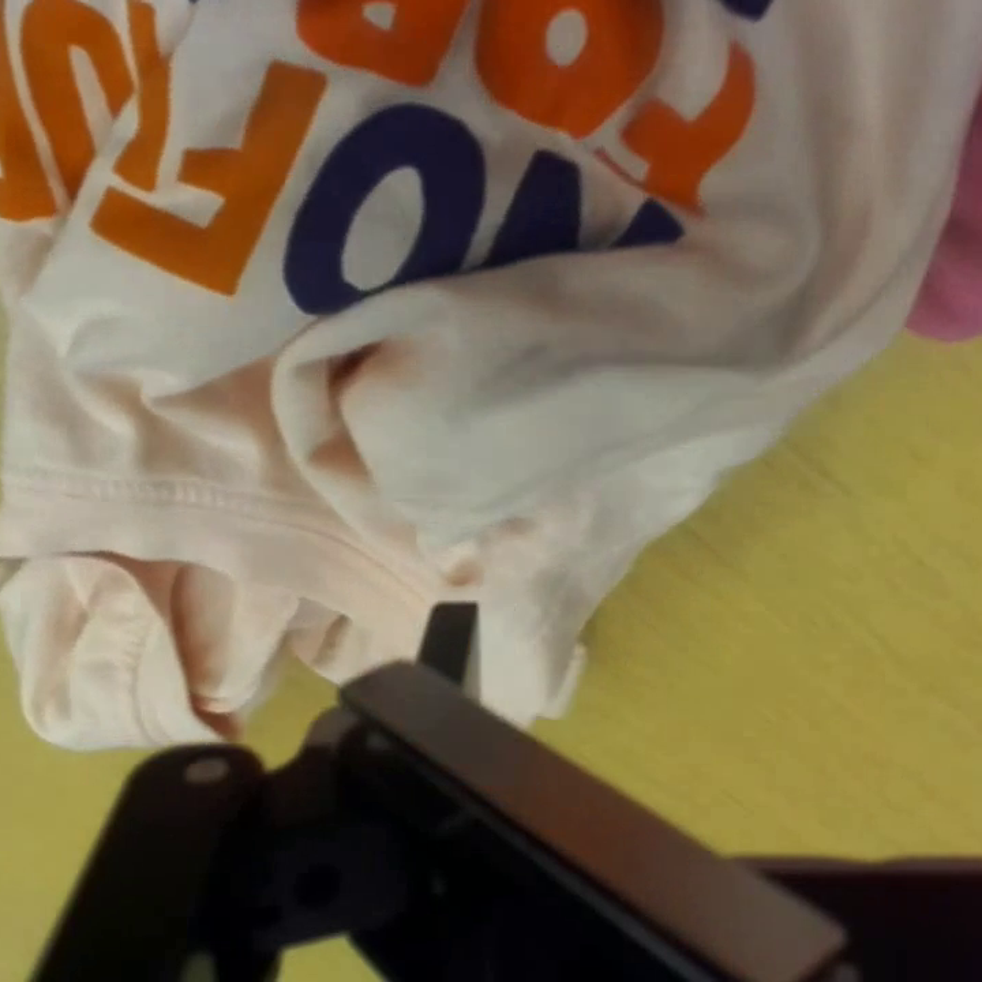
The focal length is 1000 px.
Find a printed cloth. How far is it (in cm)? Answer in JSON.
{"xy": [505, 356], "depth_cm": 16.7}
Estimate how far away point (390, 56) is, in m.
0.15
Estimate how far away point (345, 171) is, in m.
0.16
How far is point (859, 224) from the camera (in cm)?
15.0
